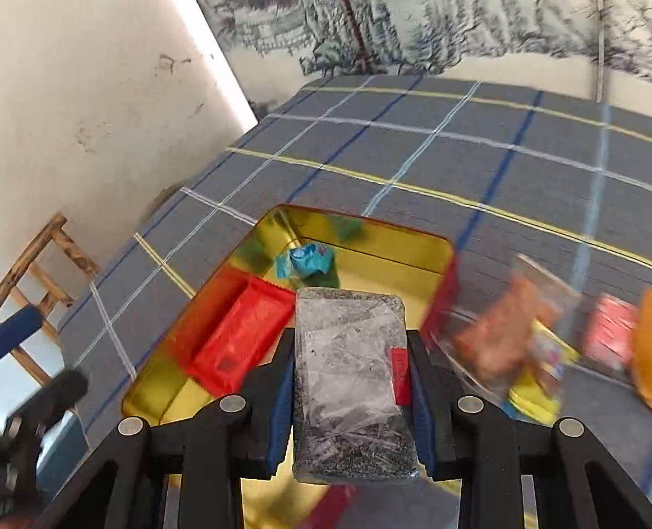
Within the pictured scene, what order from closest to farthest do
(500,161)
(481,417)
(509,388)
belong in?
(481,417)
(509,388)
(500,161)

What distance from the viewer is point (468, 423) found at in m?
0.069

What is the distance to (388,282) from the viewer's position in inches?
10.96

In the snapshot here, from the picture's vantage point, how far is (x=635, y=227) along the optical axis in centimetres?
21.5

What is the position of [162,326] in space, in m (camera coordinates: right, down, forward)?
(-0.177, 0.068, 0.339)

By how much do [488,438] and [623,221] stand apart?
0.962 ft

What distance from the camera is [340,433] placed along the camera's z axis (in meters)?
0.092

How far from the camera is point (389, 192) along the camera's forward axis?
350mm

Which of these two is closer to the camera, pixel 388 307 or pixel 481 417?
pixel 481 417

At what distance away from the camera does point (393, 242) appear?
0.265m

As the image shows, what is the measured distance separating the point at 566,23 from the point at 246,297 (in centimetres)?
63.3

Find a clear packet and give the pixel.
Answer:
(353, 384)

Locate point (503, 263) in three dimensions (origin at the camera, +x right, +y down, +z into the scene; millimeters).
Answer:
(142, 0, 251)

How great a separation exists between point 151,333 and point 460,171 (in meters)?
0.374

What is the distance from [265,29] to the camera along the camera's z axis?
2.407 feet

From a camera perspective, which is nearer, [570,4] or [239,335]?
[239,335]

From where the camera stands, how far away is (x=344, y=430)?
9.3 centimetres

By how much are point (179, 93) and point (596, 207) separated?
3.600ft
